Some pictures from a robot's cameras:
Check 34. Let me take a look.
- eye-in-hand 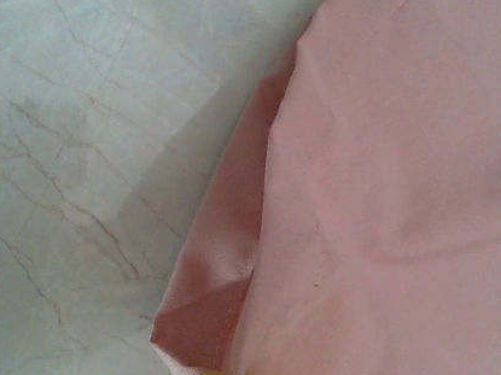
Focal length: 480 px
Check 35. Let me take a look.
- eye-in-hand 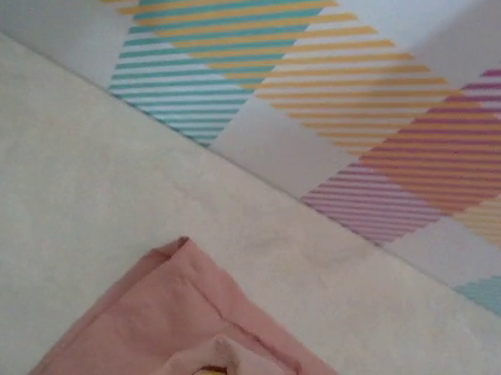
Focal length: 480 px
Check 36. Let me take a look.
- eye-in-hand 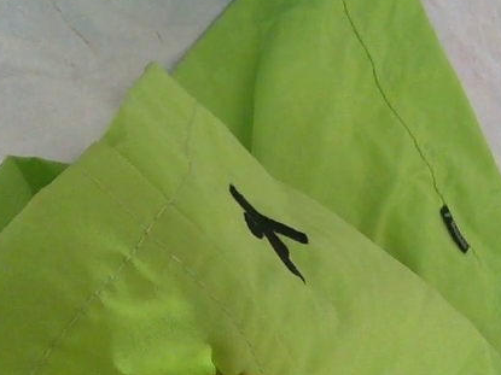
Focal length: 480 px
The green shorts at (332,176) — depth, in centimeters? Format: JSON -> {"result_cm": 31.5}
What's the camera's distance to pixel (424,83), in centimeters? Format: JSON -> {"result_cm": 35.7}
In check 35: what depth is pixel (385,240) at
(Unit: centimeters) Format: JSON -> {"result_cm": 41.1}
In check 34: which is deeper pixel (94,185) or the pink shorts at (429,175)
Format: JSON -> {"result": "pink shorts at (429,175)"}
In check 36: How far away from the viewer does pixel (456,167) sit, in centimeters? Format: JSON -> {"result_cm": 36.6}
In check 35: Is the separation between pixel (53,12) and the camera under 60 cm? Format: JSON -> {"result": true}
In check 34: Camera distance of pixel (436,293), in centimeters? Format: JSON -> {"result_cm": 16.6}
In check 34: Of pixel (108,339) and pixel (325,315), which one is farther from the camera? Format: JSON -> {"result": "pixel (325,315)"}
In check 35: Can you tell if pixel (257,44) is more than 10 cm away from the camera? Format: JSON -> {"result": true}
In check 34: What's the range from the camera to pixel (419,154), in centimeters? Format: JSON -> {"result_cm": 15.9}
